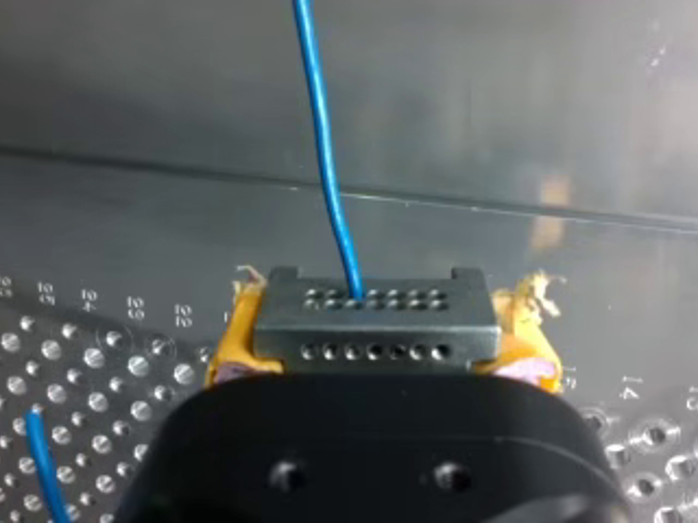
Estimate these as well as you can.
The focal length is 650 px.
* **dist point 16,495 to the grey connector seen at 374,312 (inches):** 10
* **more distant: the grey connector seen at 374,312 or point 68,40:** point 68,40
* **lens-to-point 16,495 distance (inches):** 12
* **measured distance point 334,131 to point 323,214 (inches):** 1
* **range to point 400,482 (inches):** 3
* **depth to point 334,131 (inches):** 8
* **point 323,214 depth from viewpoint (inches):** 9
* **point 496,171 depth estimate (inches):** 8
